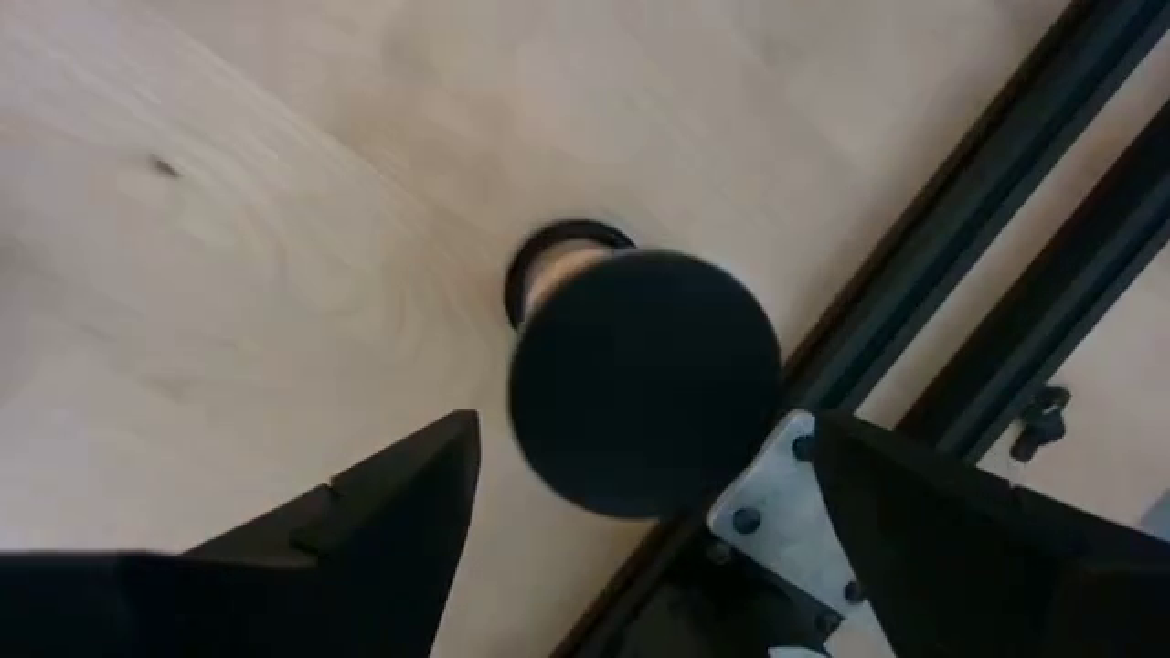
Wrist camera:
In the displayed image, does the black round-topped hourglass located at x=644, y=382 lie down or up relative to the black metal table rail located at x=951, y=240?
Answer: Down.
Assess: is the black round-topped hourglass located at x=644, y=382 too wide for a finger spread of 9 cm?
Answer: Nope.
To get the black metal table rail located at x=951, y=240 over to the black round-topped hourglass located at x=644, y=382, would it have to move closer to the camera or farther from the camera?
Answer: Closer.
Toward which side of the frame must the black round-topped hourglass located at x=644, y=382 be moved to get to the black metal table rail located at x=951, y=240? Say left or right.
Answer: Right.
